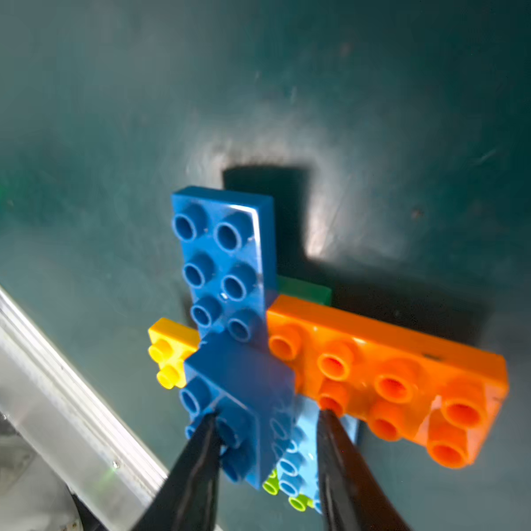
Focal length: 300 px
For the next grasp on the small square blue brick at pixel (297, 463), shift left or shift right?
Right, as far as I can tell.

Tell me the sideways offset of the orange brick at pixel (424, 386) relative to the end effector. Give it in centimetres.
4.4 cm right to line up with the orange brick at pixel (424, 386).

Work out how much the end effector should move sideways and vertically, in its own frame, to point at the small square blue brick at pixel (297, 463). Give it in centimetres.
The sideways and vertical offset from the gripper's axis to the small square blue brick at pixel (297, 463) is 1.6 cm right and 3.1 cm down.

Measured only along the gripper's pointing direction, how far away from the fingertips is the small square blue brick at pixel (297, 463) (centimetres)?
Approximately 1.0 cm.

